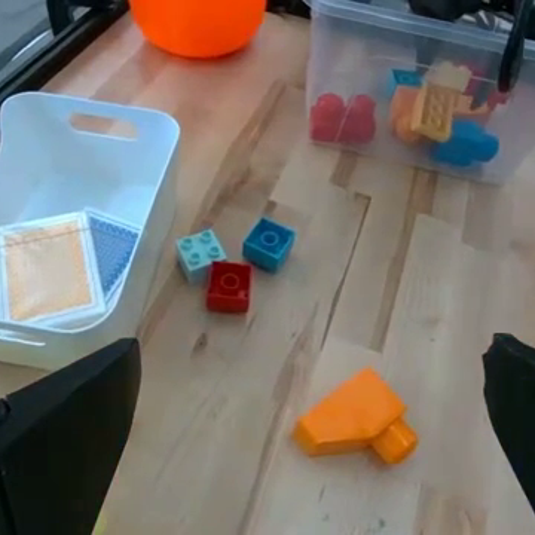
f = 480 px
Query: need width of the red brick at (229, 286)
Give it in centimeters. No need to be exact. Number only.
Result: 3
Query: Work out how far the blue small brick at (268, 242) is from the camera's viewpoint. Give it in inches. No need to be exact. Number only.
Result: 15
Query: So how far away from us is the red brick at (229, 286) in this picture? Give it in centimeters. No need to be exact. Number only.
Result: 37
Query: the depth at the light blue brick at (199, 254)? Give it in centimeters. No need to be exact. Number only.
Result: 37
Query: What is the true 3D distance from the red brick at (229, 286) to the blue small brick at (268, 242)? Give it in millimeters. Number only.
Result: 50
